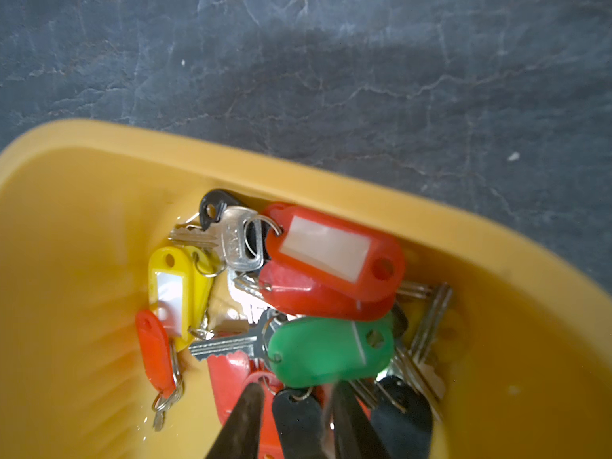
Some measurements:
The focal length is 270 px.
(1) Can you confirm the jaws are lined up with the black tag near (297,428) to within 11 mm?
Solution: No
